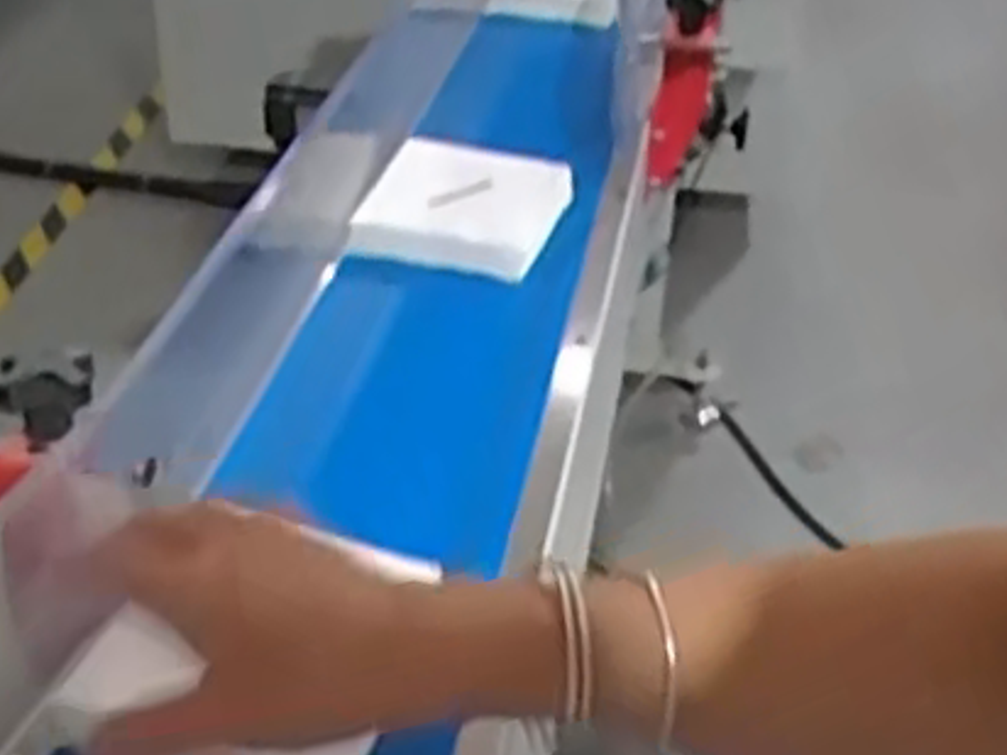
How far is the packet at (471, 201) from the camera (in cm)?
91.4
